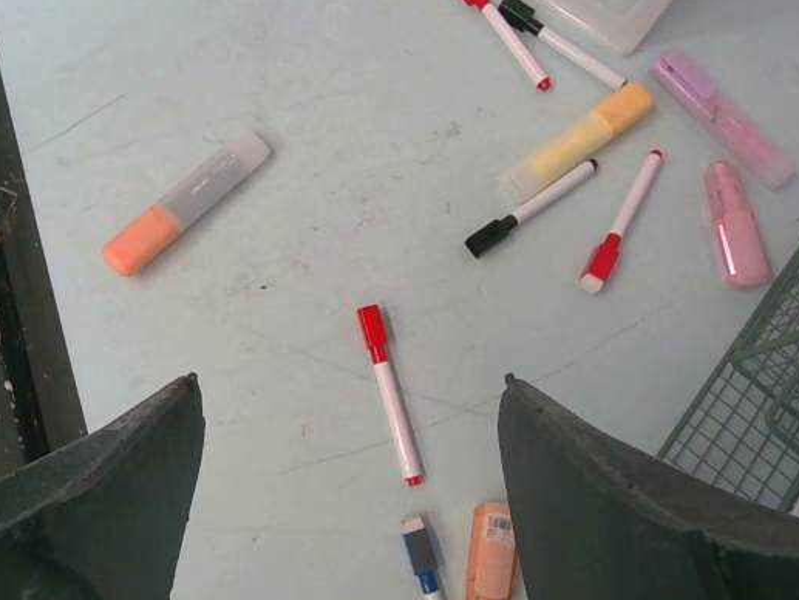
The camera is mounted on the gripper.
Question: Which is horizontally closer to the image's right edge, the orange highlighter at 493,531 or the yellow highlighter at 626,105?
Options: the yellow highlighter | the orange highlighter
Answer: the yellow highlighter

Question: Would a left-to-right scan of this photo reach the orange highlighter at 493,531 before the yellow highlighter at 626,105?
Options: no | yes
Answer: yes

